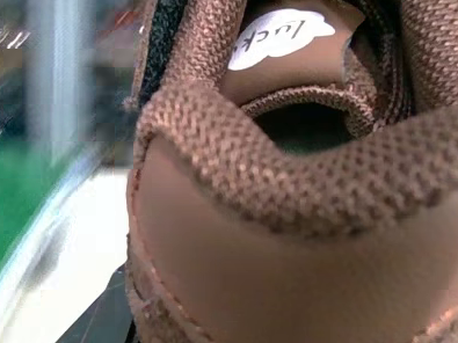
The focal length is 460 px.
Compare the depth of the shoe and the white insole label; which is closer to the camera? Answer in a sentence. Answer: Comparing the shoe and the white insole label, the smaller distance from the camera belongs to the shoe.
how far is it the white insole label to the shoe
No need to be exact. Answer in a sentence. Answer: Taking depth into account, the white insole label and the shoe are 0.05 meters apart.
